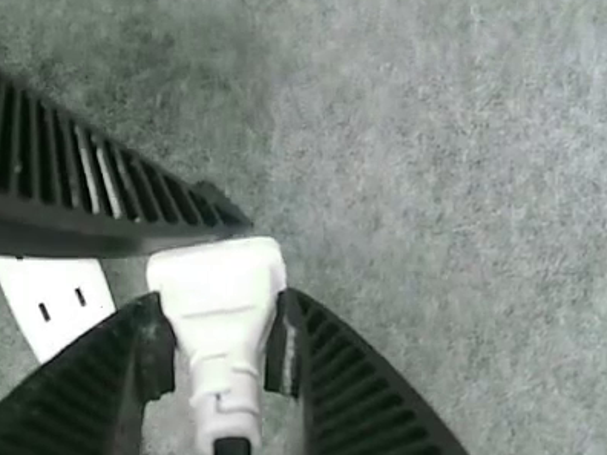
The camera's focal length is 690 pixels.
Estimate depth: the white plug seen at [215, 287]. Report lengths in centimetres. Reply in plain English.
I'd estimate 11.5 centimetres.
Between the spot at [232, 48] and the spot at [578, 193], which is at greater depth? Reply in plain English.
It would be the spot at [578, 193].
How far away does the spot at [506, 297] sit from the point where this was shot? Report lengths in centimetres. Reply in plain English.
Maybe 30.3 centimetres.
